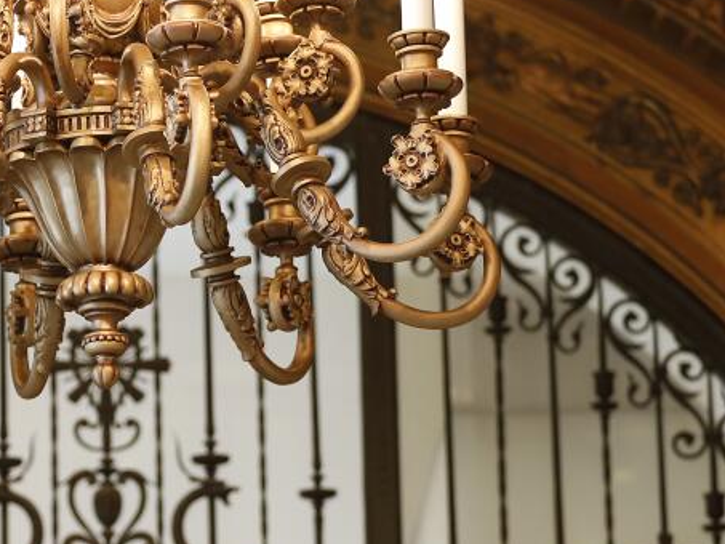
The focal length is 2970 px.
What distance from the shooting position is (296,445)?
666 centimetres

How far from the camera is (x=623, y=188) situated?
6726 millimetres

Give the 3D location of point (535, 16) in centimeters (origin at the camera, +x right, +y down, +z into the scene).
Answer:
(39, -58, 679)

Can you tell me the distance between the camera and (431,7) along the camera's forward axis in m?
3.88

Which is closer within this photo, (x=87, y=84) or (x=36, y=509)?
(x=87, y=84)

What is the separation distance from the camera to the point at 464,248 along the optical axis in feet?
13.3

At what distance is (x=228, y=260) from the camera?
4.05 m

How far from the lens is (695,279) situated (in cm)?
672

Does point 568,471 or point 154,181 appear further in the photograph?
point 568,471

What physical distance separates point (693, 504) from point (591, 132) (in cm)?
86

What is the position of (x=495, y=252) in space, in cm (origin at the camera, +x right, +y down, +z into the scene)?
(18, -3, 398)

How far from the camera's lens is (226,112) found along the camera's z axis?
3.81m

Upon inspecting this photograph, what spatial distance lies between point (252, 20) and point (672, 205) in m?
3.17

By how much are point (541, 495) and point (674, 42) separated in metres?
1.06

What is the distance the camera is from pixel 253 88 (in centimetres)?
386

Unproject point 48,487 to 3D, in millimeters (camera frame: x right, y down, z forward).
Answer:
(-699, 481, 6617)

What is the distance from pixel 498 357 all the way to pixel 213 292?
2.74m

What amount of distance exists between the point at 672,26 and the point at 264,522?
4.74ft

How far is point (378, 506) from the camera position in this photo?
6.62 meters

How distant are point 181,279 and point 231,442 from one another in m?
0.43
